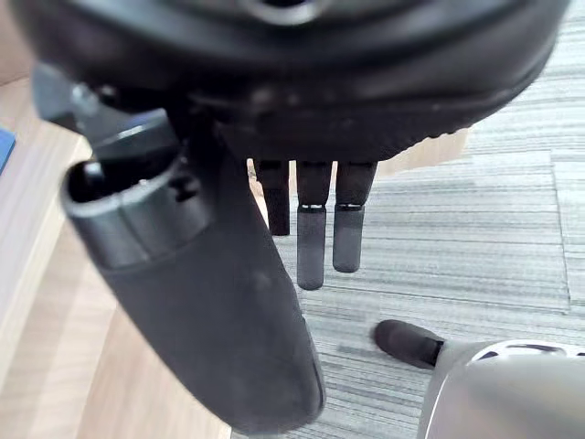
I'd like to know which is nearer the camera: the surface at (255, 241) or the surface at (434, 240).
surface at (255, 241)

What's the depth to the surface at (297, 344), in inches?
3.3

Compute the depth of the surface at (553, 388) in camera coordinates. In inches, please.
5.8

Of the two, the surface at (431, 286) and the surface at (398, 177), which is closest to the camera?
surface at (431, 286)

